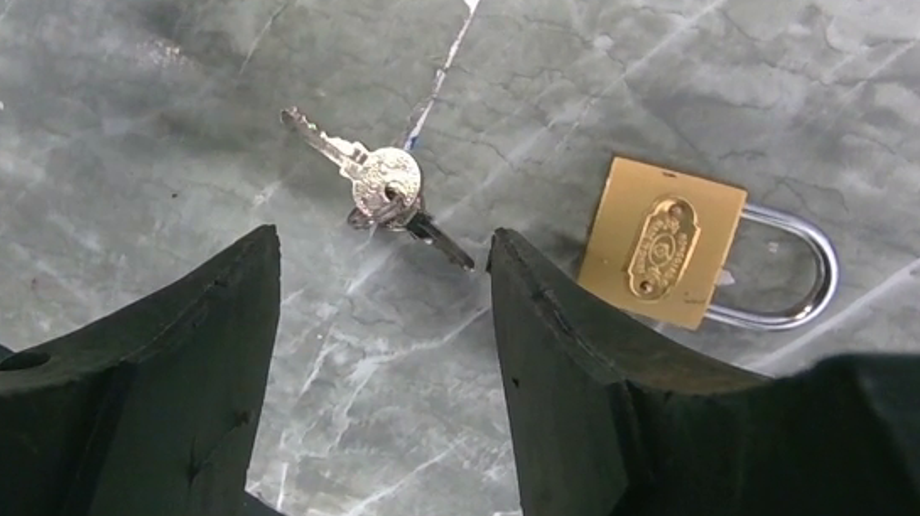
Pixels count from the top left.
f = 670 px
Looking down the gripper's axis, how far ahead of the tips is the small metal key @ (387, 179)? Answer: 3.1 centimetres more.
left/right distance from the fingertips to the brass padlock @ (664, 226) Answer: Close to 6.5 centimetres right.
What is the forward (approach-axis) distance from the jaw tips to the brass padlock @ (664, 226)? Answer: 0.6 centimetres.
